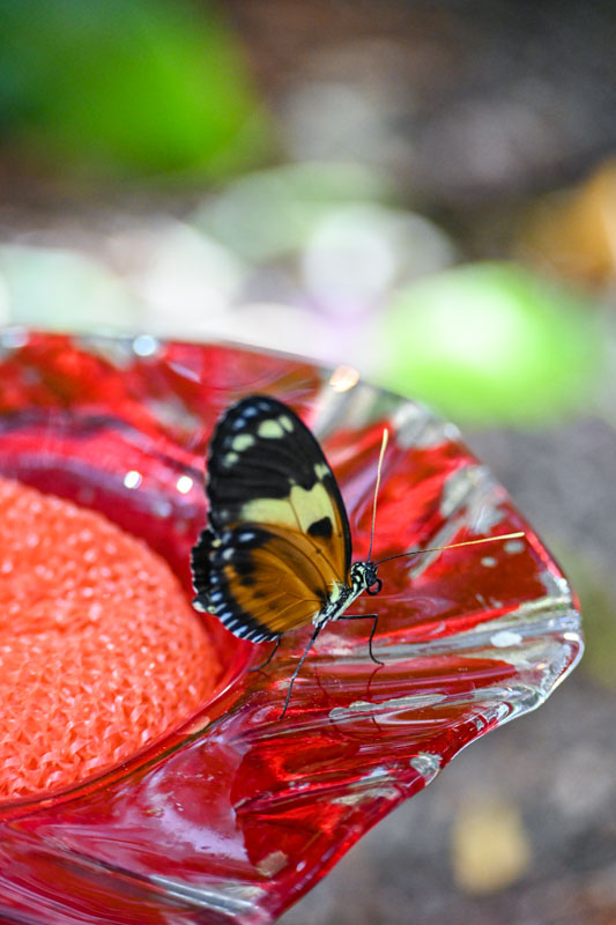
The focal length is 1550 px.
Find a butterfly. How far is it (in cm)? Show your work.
Position in the image: (276, 531)
Edges: (251, 397), (286, 711)
Size in the image = √((286 - 251)² + (711 - 397)²) = 316 px
Real size ≈ 4.8 cm
Distance from the camera = focal length · real size / size in the image = 1550 · 4.8 / 316 = 23.5 cm
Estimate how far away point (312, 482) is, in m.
0.24
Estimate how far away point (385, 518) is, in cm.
25.8
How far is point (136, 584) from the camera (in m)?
0.25
